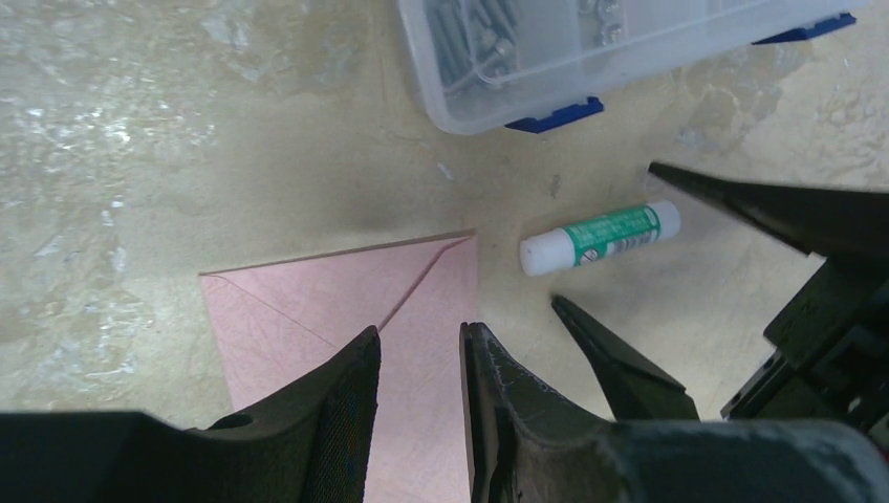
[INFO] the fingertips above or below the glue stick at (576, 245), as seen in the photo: below
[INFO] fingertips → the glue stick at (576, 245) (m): 0.088
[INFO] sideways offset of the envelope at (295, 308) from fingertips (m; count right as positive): -0.055
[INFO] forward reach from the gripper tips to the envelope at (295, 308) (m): 0.024
